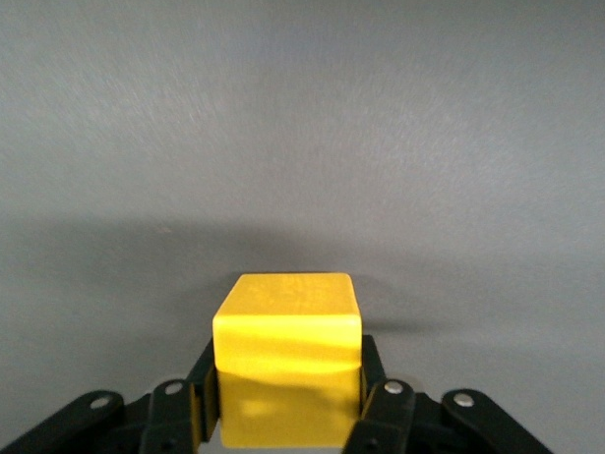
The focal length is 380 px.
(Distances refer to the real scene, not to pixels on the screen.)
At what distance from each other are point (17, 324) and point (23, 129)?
3.74 inches

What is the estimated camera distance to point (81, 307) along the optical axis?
7.39 inches

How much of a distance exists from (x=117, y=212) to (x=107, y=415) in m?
0.102

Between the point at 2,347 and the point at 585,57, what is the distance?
0.314 m

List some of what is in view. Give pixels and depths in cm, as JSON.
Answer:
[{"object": "block", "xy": [288, 357], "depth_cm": 12.4}]

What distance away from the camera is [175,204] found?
181 millimetres

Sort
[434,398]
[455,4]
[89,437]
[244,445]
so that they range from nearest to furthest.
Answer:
[89,437] → [244,445] → [455,4] → [434,398]

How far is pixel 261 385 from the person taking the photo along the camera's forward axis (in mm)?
125

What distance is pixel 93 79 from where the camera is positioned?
174 mm

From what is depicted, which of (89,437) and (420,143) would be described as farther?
(420,143)

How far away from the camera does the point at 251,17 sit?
0.559 ft

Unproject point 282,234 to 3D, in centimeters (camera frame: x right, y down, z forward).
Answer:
(-0.9, 0.3, 18.3)

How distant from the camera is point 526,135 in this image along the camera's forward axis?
0.584 feet

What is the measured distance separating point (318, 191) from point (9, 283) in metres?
0.157

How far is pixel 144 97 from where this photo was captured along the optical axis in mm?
175

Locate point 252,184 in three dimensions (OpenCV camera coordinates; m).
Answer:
(-0.024, -0.020, 0.180)

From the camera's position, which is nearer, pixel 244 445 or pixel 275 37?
pixel 244 445

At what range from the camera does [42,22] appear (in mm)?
170
